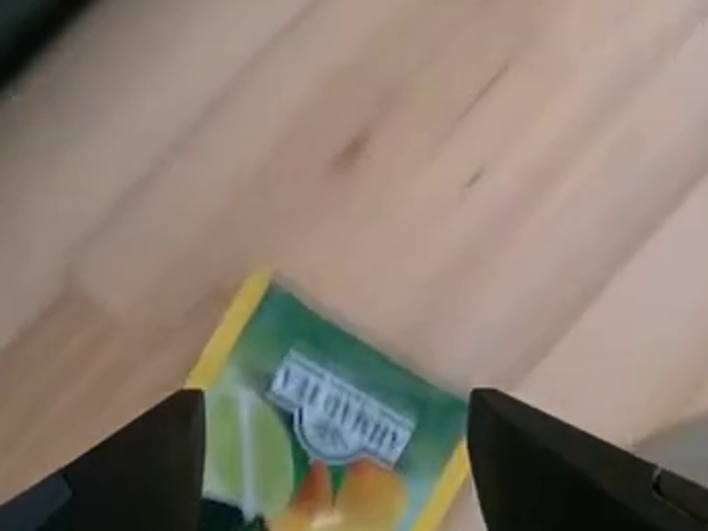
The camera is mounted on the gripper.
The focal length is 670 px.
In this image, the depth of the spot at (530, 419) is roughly 0.091m.
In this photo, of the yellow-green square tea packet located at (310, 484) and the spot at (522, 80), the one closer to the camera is the yellow-green square tea packet located at (310, 484).
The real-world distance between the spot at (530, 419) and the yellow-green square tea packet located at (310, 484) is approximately 0.067m.
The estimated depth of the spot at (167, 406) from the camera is 0.094m.
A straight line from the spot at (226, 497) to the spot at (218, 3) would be 0.112m long.
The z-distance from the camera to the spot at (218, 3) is 0.155m.
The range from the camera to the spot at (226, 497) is 0.139m.
